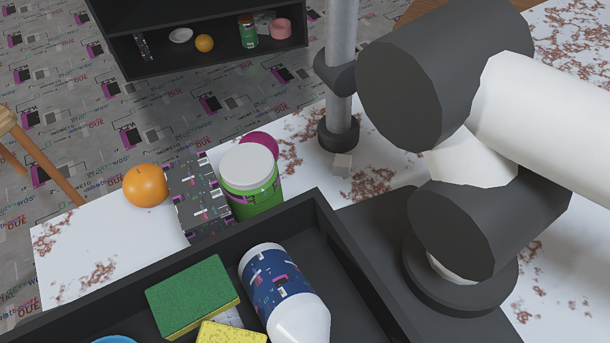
The sponge at pixel (x=191, y=297) lies at a distance from the box at pixel (x=197, y=197) of about 136 mm.
The range from the camera to the sponge at pixel (x=191, y=297) is 440 mm.
Measured from the camera, the box at pixel (x=197, y=197) is 528 mm away.
Along the camera's viewing axis, the point at (x=152, y=331) is 505 mm out.
The distance from the camera to the jar at pixel (x=250, y=180) is 500 mm.
As far as I can tell, the cube at pixel (x=342, y=165) is 619 mm from the camera.
The actual distance between the point at (x=242, y=211) and the point at (x=330, y=211) is close to 121 mm.
In the depth comparison of the point at (x=330, y=211) and the point at (x=169, y=10), the closer one is the point at (x=330, y=211).
